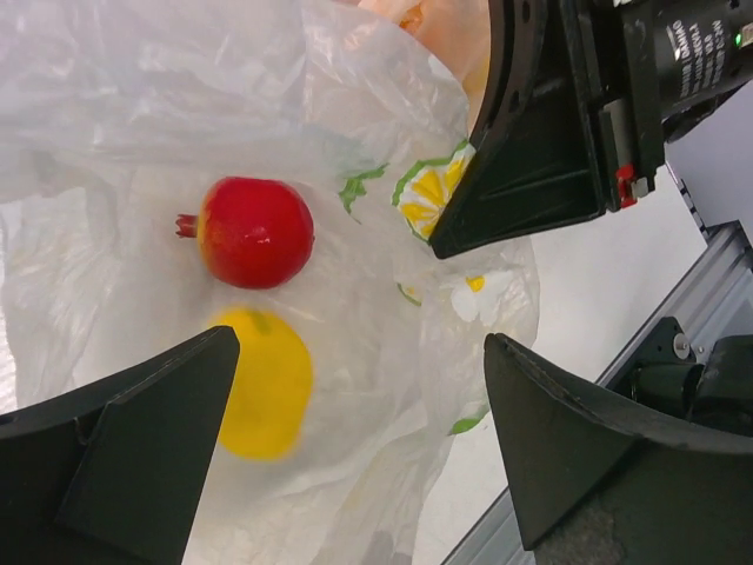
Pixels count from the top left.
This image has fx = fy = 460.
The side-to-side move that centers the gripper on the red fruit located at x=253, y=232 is 7.0 centimetres to the left.
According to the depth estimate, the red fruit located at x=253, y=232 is 27.9 centimetres from the camera.
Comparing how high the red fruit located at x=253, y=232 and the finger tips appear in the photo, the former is higher.
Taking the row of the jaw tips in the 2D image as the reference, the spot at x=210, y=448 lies below it.
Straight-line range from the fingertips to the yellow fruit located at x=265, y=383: 19.4 centimetres.
